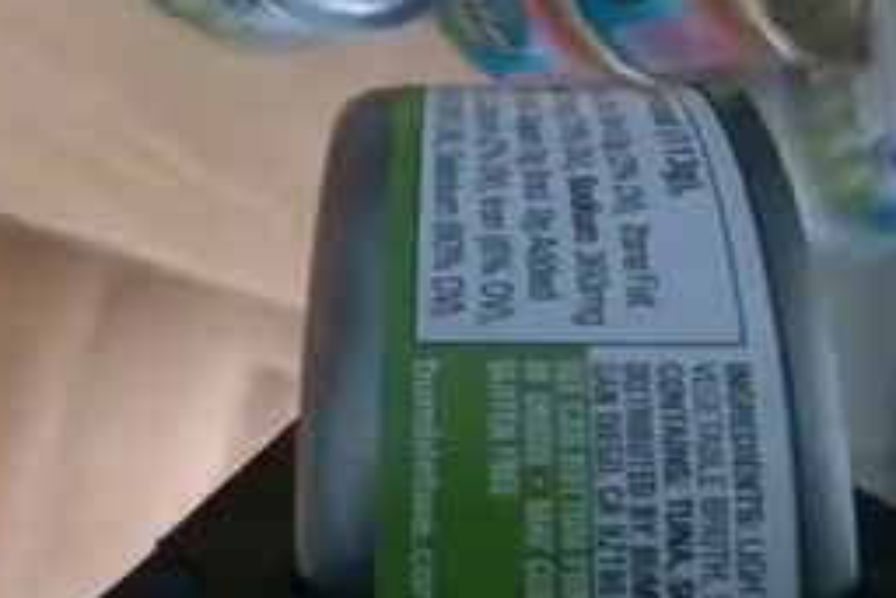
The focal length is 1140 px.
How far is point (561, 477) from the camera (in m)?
0.07
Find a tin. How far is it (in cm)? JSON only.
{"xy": [579, 505], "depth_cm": 7.0}
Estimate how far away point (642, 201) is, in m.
0.08
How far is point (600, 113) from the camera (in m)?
0.09
